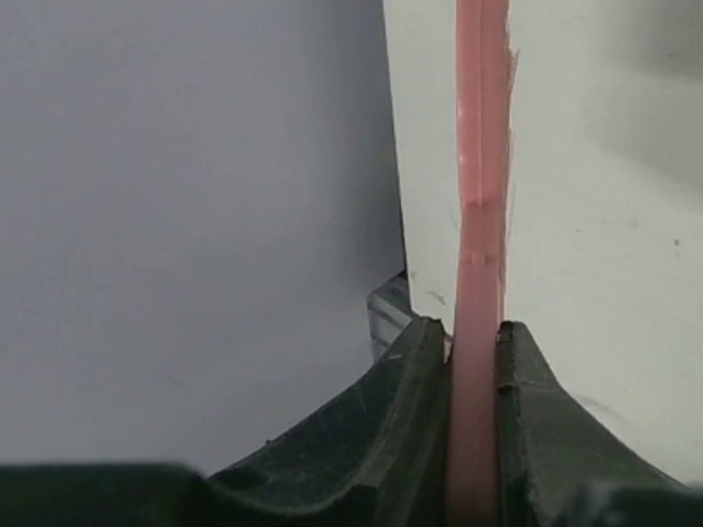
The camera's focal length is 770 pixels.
How far would I have to move to get from the surface at (x=199, y=27) to the surface at (x=185, y=112) in a straight line?
Straight line: 4.5 cm.
Looking at this photo, what's the depth of the surface at (x=71, y=318)?
Estimated at 44.2 cm.
For this image, is the camera closer to the surface at (x=682, y=334) or not, when compared with the surface at (x=185, y=112)?
yes
i need the depth for the surface at (x=221, y=87)
I'd estimate 43.5 cm.
